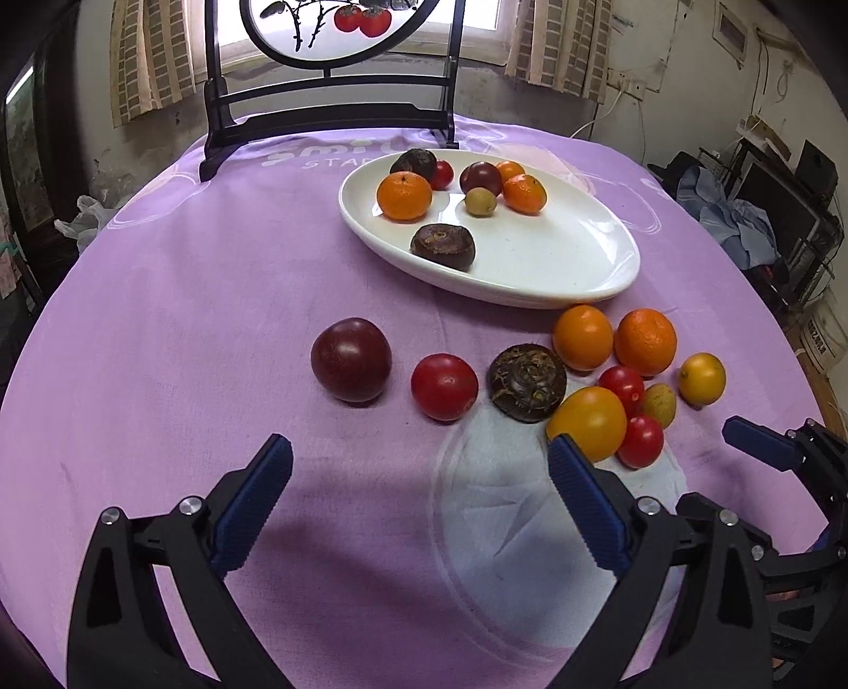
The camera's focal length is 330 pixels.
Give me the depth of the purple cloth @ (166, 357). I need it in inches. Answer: 6.4 inches
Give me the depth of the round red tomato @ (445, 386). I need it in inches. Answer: 5.7 inches
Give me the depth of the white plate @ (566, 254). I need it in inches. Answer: 9.8 inches
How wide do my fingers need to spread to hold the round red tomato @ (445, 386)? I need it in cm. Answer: 3.2 centimeters
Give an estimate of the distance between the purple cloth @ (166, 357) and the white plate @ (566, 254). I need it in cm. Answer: 31.2 centimeters
